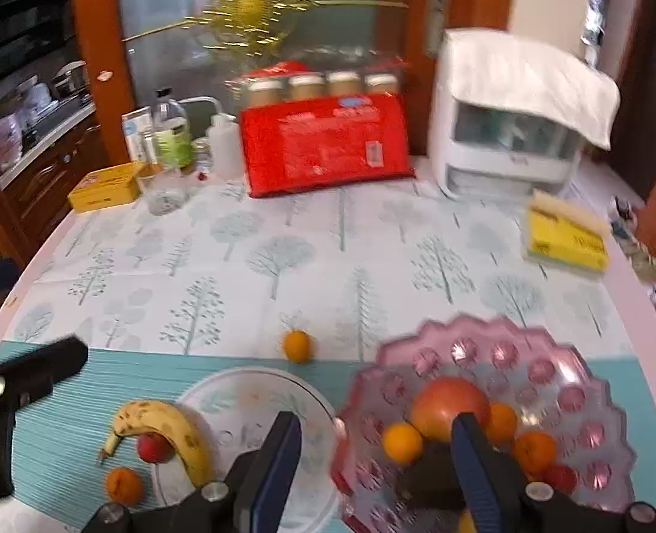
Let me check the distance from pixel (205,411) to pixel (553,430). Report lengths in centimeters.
~36.0 centimeters

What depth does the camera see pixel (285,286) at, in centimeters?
Maybe 47.7 centimeters.

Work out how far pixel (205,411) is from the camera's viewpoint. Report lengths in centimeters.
Close to 35.1 centimeters.

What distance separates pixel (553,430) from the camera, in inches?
Estimated at 11.2 inches.

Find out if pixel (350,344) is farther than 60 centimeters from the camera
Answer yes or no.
No.

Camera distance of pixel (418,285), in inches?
Maybe 18.3 inches.

